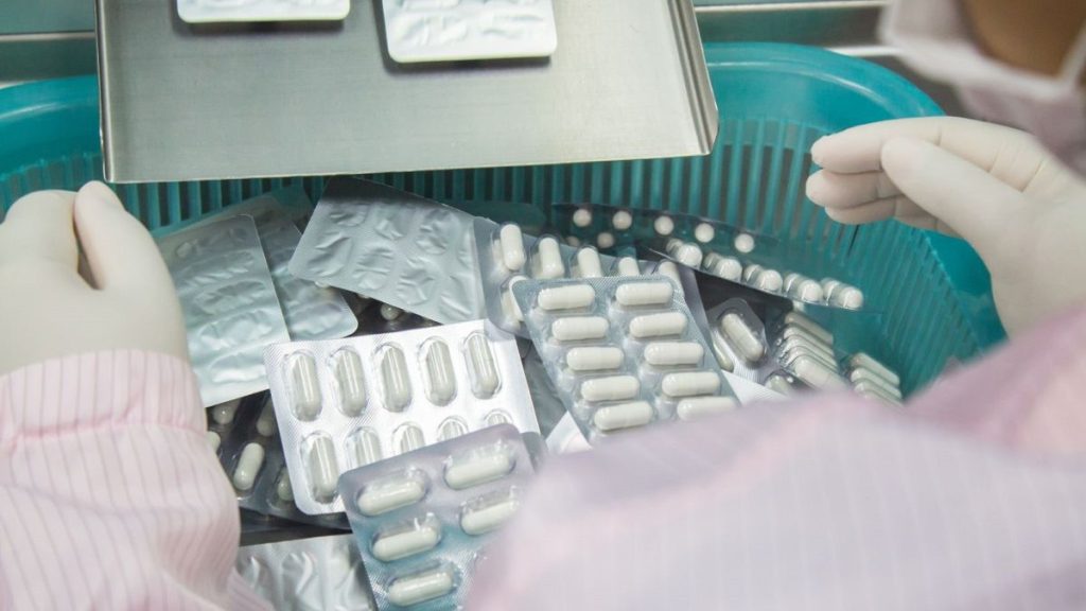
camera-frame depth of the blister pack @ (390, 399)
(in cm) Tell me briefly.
I'd say 55.2 cm.
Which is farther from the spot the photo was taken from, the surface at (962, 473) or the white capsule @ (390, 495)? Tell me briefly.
That's the white capsule @ (390, 495).
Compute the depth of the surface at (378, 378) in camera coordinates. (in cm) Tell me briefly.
Approximately 55.6 cm.
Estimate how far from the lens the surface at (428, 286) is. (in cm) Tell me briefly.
Its depth is about 58.5 cm.
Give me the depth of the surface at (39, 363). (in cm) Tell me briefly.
43.6 cm, roughly.
